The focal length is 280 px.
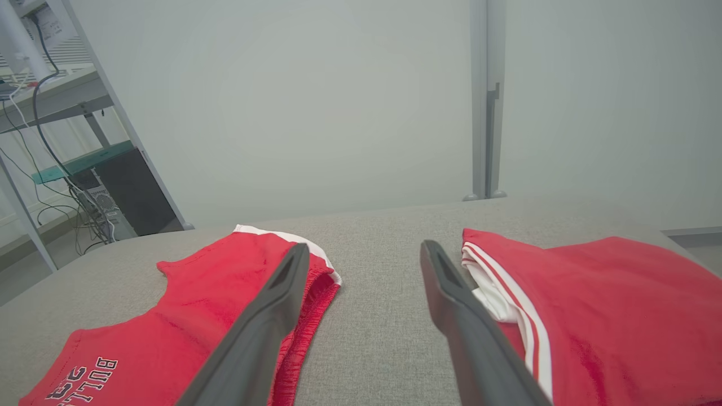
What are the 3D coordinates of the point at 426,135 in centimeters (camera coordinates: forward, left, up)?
(68.7, -16.3, 16.3)

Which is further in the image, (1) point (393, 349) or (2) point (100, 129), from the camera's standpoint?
(2) point (100, 129)

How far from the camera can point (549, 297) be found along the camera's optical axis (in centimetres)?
21.4

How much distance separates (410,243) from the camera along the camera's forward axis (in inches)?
14.09

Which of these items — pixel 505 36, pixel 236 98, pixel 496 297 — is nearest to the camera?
pixel 496 297

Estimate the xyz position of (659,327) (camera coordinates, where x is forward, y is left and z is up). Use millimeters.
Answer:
(177, -201, -85)

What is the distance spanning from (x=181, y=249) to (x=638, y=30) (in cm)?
98.3

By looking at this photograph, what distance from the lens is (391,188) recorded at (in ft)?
2.515

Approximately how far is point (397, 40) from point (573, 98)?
0.407 m

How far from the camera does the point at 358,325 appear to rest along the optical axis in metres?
0.261

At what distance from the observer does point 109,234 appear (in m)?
1.144

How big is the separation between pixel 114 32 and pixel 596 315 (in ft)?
3.444

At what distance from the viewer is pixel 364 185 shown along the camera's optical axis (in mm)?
776

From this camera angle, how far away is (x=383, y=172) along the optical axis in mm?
748

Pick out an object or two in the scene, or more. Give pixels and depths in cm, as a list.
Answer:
- shorts (197, 299): 33.1 cm

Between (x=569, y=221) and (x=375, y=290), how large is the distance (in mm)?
253

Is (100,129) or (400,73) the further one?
(100,129)

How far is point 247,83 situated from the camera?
0.689 m
